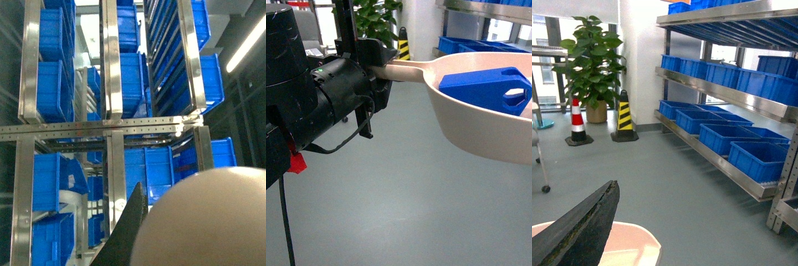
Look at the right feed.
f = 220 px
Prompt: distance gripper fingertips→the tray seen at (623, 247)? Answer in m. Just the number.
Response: 0.206

